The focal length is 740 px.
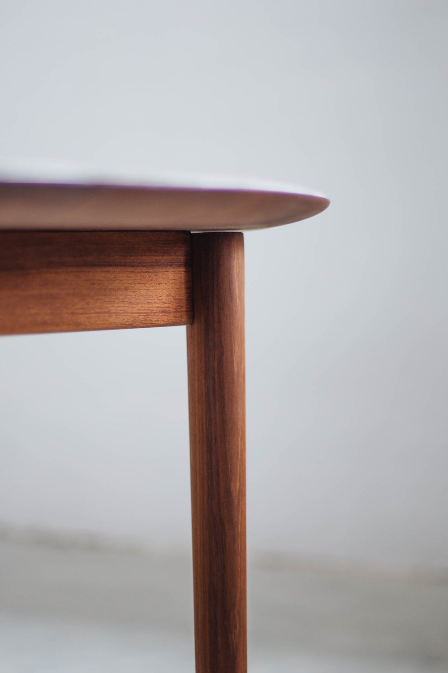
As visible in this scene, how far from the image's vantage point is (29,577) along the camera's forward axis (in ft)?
5.75

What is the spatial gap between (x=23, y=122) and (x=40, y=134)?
70mm

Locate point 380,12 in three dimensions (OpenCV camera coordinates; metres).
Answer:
(0.35, -0.73, 1.63)

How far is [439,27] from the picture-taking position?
1.58 m

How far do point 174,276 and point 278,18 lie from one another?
1.42 metres

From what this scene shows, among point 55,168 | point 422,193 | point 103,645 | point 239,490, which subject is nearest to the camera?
point 55,168

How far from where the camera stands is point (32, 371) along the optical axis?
208 centimetres

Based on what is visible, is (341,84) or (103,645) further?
(341,84)

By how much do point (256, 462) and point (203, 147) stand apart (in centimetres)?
79

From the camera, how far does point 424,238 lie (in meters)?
1.63

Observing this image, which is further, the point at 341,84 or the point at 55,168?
the point at 341,84

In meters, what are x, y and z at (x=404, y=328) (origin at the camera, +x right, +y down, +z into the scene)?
(0.40, -0.02, 1.66)

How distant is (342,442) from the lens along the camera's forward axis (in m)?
1.73

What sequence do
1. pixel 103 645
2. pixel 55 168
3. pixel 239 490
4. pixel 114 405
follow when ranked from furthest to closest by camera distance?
pixel 114 405 → pixel 103 645 → pixel 239 490 → pixel 55 168

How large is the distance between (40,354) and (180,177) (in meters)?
1.78

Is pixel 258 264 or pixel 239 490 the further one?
pixel 258 264

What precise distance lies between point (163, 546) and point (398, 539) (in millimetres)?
598

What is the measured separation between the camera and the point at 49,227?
1.34ft

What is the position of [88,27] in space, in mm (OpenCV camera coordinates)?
(-363, -830, 1936)

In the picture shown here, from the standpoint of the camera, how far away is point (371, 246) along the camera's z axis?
1.68 meters

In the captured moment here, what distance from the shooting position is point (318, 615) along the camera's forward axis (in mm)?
1494

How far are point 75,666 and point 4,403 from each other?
1.00 metres

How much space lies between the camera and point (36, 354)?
2.08 m
